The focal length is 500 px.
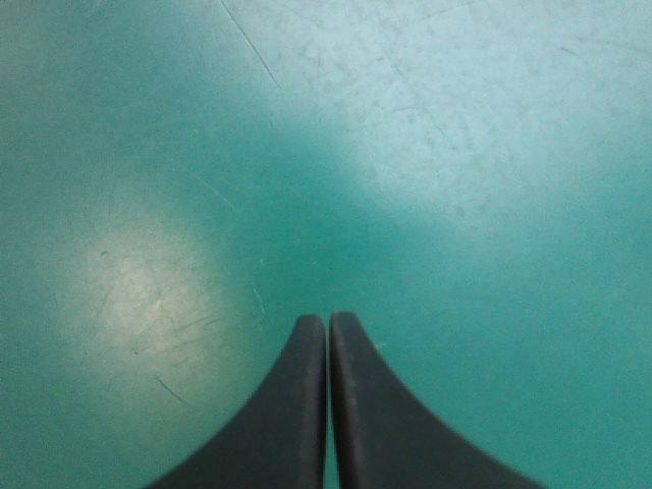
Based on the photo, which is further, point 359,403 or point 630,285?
point 630,285

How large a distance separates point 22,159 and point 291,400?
0.17 meters

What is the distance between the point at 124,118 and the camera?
0.633 ft

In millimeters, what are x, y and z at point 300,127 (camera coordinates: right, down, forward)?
(-8, -35, 193)

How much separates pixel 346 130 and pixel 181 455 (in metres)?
0.15

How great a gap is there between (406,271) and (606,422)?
0.351ft

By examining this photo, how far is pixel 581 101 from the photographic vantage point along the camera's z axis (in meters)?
0.19

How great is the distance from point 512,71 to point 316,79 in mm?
73

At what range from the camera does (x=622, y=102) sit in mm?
190

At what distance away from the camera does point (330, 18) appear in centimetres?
18.6

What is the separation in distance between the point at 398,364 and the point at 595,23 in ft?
0.49

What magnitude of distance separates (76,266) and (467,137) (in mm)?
162

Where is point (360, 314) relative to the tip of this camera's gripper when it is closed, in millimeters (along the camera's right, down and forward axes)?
(14, 7, 86)

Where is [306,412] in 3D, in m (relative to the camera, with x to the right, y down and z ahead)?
(-0.002, 0.029, 0.077)

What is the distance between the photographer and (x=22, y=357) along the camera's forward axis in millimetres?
210

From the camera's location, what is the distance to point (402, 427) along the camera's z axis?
0.236 ft

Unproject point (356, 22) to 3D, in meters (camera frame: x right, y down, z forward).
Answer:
(0.013, -0.072, 0.186)

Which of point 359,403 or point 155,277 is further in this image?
point 155,277

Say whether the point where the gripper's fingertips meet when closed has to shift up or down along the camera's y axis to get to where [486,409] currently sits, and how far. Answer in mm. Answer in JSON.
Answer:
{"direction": "down", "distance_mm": 48}

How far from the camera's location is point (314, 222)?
0.655 ft

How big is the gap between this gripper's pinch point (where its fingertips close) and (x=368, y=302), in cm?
8.7

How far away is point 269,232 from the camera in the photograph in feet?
0.66

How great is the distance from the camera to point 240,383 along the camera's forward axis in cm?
21.1

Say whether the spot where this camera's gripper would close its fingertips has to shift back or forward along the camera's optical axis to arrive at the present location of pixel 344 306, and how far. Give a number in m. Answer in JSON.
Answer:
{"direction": "forward", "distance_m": 0.085}

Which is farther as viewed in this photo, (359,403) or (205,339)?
(205,339)
